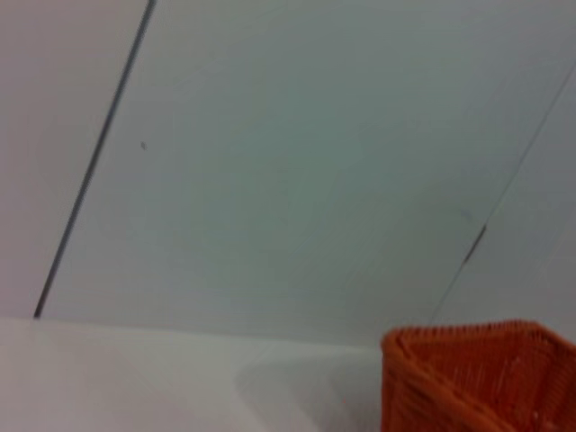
the point at x=455, y=168/the point at x=95, y=255 farther from lens:
the point at x=455, y=168
closer to camera (the point at x=139, y=160 vs the point at x=367, y=235):
the point at x=139, y=160
viewer distance to the point at x=541, y=91:
57.2 centimeters
measured distance the point at x=455, y=168 to the point at x=139, y=160:
31.8 centimeters
distance the point at x=541, y=91 to the point at x=463, y=139:
11.4 centimeters
the point at x=367, y=235 / the point at x=95, y=255 distance:
25.3 centimeters
